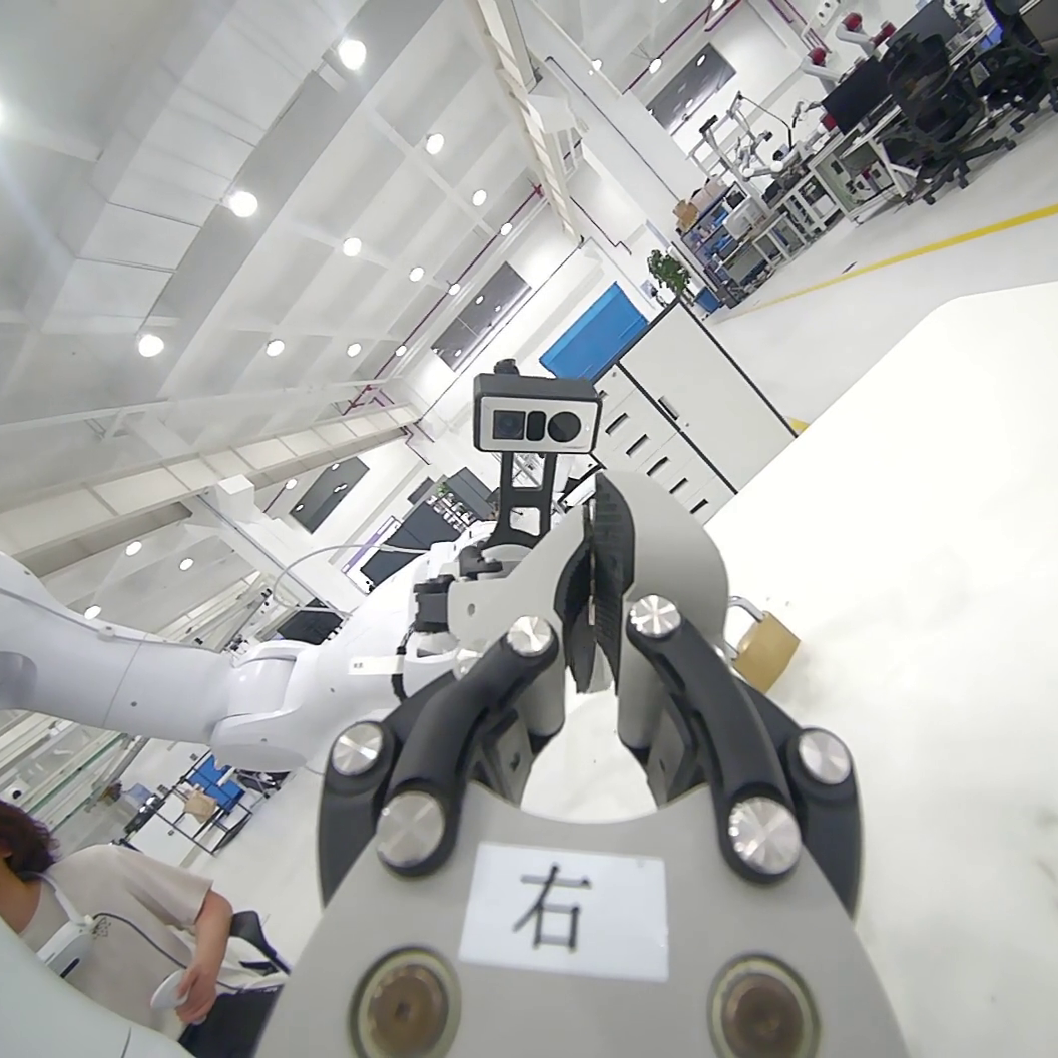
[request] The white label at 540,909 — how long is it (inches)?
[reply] About 0.9 in
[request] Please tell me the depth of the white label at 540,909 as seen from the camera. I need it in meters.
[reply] About 0.052 m
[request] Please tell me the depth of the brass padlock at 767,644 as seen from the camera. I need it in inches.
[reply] About 12.2 in
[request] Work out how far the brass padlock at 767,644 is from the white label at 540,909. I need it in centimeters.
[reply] About 29.3 cm
